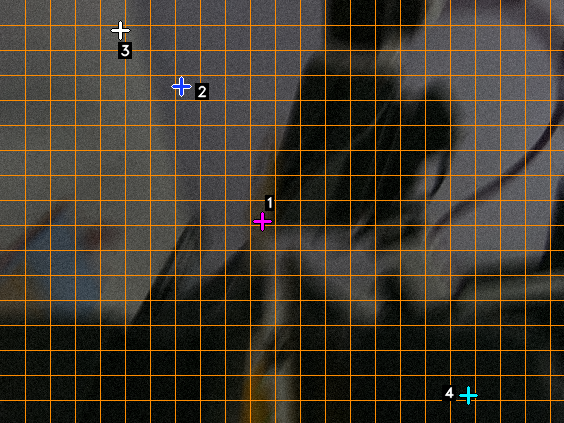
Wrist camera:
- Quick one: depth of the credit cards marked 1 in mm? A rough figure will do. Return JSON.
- {"result_mm": 129}
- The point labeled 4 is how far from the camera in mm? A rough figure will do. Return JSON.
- {"result_mm": 29}
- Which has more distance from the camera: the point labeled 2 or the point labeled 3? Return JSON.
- {"result": "point labeled 2"}
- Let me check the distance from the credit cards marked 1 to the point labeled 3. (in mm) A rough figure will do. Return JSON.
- {"result_mm": 541}
